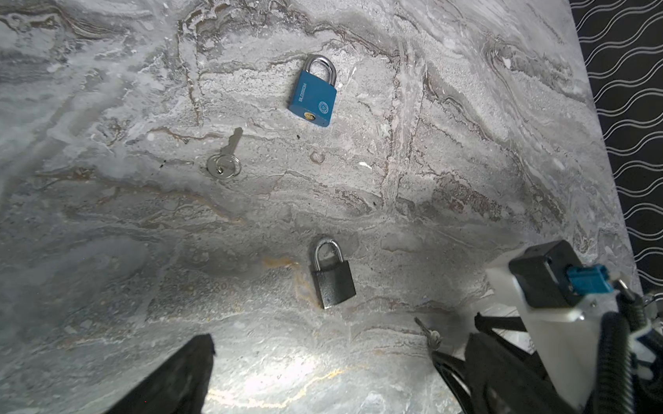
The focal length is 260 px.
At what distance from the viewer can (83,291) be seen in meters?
0.163

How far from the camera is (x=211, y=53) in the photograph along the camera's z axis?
213mm

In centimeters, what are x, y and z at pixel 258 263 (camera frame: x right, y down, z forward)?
(-5.6, 4.0, 20.6)

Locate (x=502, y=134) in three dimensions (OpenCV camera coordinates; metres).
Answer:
(0.245, -0.097, 0.366)

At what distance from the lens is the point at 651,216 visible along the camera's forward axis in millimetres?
490

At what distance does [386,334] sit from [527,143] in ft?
1.161

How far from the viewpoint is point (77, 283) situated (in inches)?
6.38

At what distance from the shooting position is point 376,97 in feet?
0.914

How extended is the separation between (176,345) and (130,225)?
79 millimetres

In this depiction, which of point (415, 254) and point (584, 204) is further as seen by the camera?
point (584, 204)

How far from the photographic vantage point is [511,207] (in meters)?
0.350

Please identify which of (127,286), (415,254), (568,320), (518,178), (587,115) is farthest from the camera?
(587,115)

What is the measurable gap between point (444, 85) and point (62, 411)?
42.3 cm

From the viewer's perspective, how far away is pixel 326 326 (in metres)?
0.221

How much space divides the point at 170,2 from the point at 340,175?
184 millimetres

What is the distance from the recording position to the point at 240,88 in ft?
0.718

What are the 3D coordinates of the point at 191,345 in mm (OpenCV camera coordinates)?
(-48, 45, 94)

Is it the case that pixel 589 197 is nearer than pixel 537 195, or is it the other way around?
pixel 537 195

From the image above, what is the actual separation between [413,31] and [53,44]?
33.2 centimetres

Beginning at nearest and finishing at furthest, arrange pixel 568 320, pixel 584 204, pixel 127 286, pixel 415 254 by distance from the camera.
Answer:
pixel 568 320 → pixel 127 286 → pixel 415 254 → pixel 584 204

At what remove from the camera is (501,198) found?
0.343 meters

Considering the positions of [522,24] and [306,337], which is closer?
[306,337]

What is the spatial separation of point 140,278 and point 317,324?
128mm
